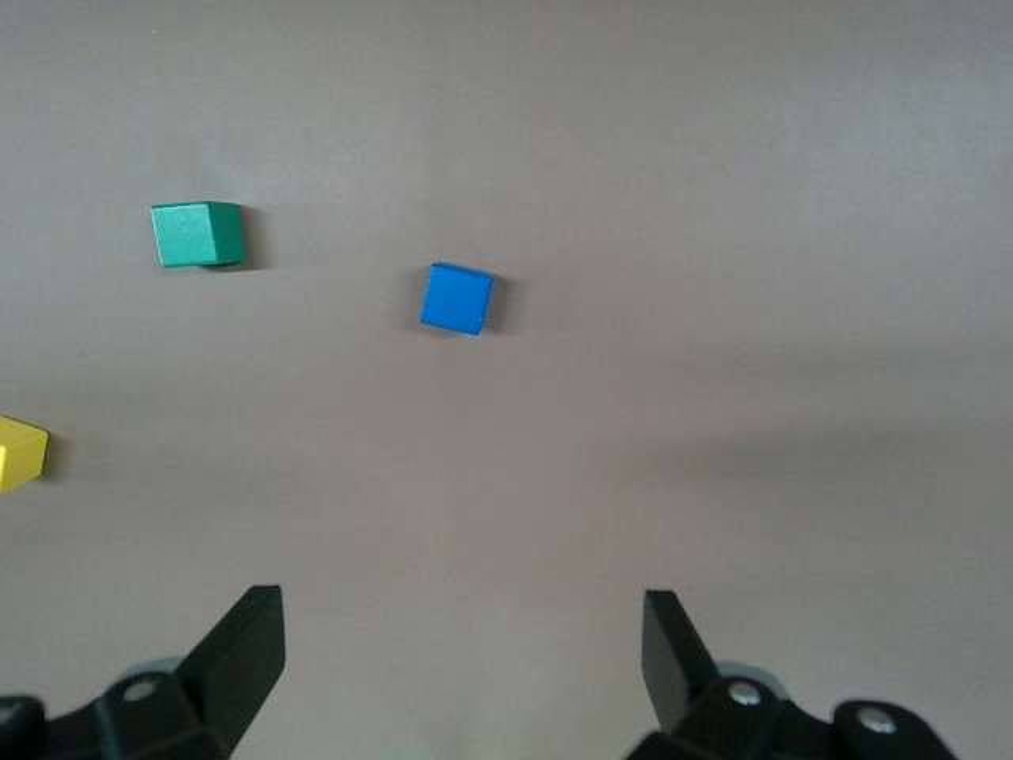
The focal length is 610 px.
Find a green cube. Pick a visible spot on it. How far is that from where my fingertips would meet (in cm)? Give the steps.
Where the fingertips would meet: at (470, 605), depth ≈ 16.4 cm
Green cube: at (198, 233), depth ≈ 49.5 cm
Ahead = object depth - fingertip depth = 49.5 - 16.4 = 33.1 cm
Right of the fingertips ≈ -24.3 cm
Down from the fingertips ≈ -18.1 cm
Distance = √(ahead² + right² + down²) = √(33.1² + (-24.3)² + (-18.1)²) = 44.9 cm
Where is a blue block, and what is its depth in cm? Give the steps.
Position in the image: (455, 304)
Edges: (427, 291), (487, 305)
Size in the image = √((487 - 427)² + (305 - 291)²) = 62 px
Physical size ≈ 5.0 cm
Distance = focal length · physical size / size in the image = 610 · 5.0 / 62 = 49.2 cm
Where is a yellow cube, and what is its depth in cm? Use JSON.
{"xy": [22, 442], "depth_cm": 56.5}
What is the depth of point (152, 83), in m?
0.52
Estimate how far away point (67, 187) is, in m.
0.54
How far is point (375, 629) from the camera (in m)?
0.63
